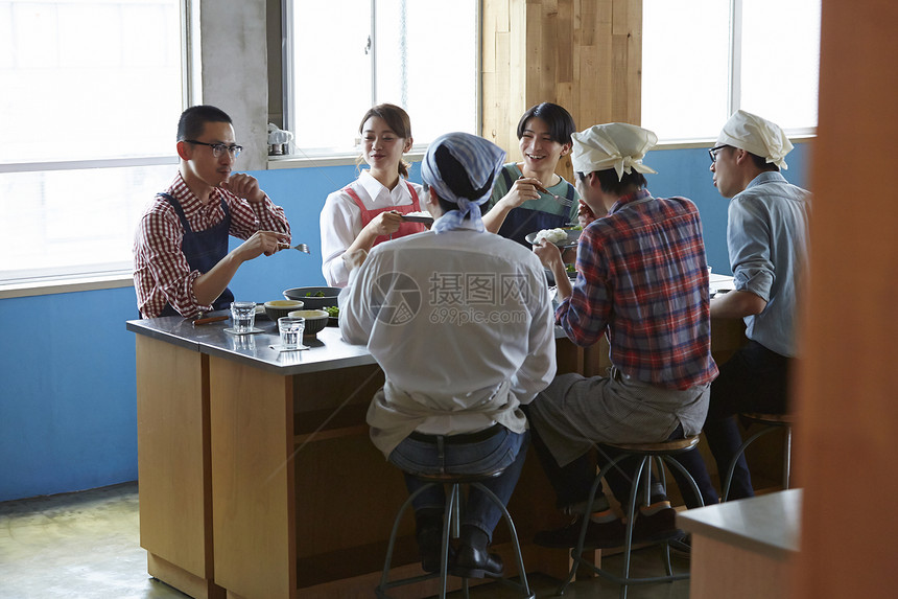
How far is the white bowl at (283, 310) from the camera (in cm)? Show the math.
Edge pixels: (269, 318), (301, 301)
Real span ≈ 10.7 cm
Span in the image = sqrt((301 - 269)^2 + (318 - 301)^2) = 36 px
Focal length ≈ 1070 px
Distance from the camera = focal length * real span / span in the image = 1070 * 10.7 / 36 = 318.0 cm
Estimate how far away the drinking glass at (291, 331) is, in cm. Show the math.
Edge pixels: (291, 316), (291, 350)
Real span ≈ 9.0 cm
Span in the image = 350 - 316 = 34 px
Distance from the camera = focal length * real span / span in the image = 1070 * 9.0 / 34 = 283.2 cm
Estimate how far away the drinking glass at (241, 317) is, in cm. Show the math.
Edge pixels: (242, 301), (242, 333)
Real span ≈ 9.1 cm
Span in the image = 333 - 301 = 32 px
Distance from the camera = focal length * real span / span in the image = 1070 * 9.1 / 32 = 304.3 cm
